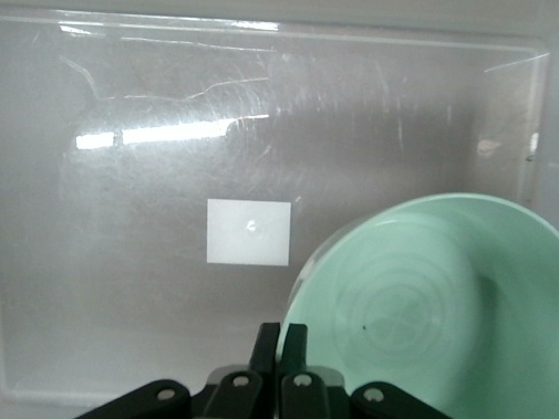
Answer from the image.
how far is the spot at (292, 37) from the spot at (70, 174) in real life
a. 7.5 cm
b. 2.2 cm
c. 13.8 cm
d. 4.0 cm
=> c
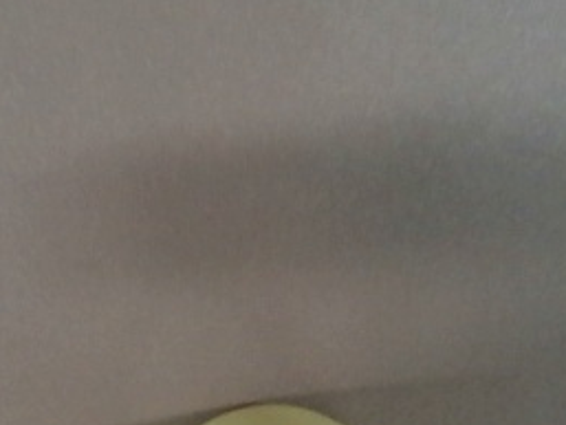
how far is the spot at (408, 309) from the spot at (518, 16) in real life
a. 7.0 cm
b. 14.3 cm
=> a
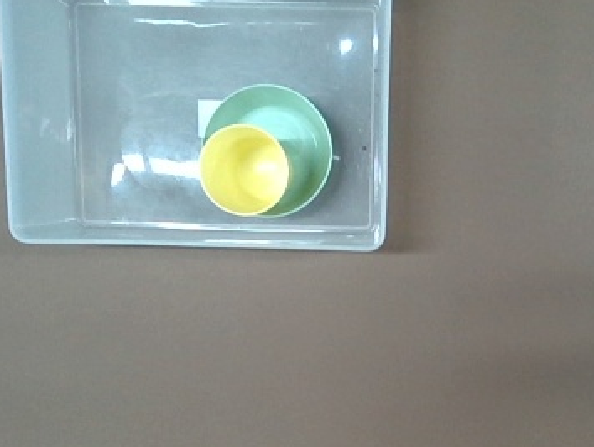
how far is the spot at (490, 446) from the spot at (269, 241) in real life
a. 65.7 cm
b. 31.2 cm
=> b
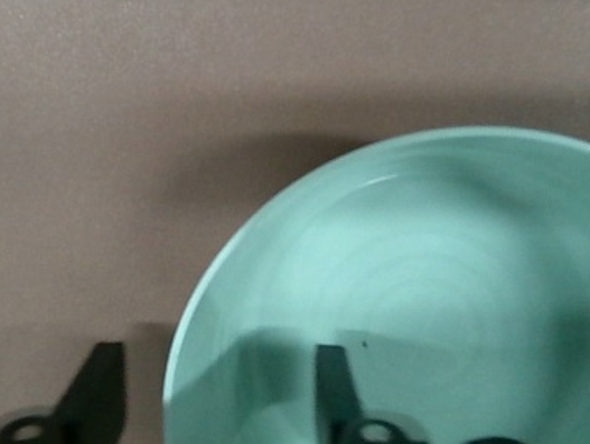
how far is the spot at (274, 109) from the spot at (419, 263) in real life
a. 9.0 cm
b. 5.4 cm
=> b
